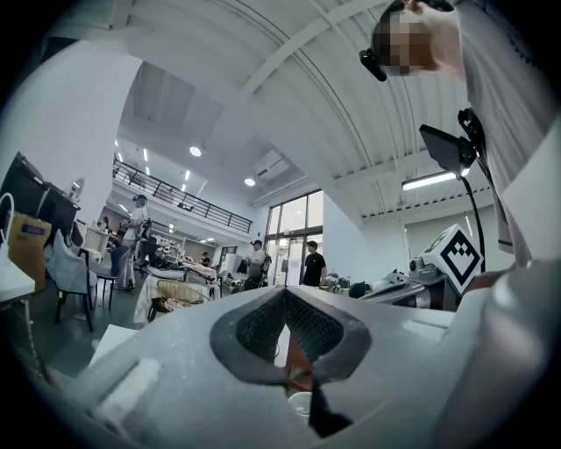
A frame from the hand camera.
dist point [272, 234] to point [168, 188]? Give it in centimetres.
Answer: Roughly 541 cm.
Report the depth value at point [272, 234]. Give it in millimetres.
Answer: Roughly 6279 mm.
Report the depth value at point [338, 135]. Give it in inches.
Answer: Roughly 56 in.
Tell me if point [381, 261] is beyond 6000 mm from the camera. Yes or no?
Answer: No.
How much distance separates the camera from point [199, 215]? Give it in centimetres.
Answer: Roughly 543 cm.
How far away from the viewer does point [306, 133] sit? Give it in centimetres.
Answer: Roughly 146 cm.
